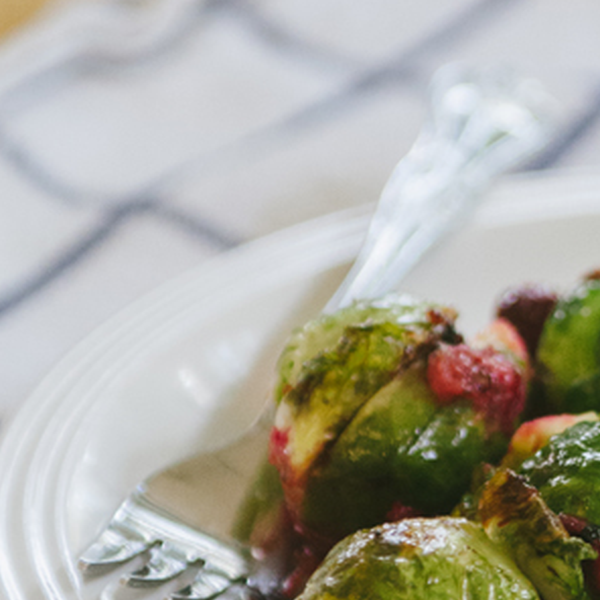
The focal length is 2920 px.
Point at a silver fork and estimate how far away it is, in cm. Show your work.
Location: (388, 252)
Endpoints: (148, 584), (517, 78)
Size in the image = sqrt((517 - 148)^2 + (584 - 78)^2) = 626 px
True size: about 10.0 cm
Distance from the camera = focal length * true size / size in the image = 2920 * 10.0 / 626 = 46.6 cm
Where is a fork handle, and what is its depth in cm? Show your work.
Location: (446, 171)
Endpoints: (329, 313), (521, 78)
Size in the image = sqrt((521 - 329)^2 + (313 - 78)^2) = 303 px
True size: about 5.1 cm
Distance from the camera = focal length * true size / size in the image = 2920 * 5.1 / 303 = 49.1 cm
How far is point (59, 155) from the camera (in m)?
0.542
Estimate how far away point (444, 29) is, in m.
0.584
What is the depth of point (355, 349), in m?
0.413
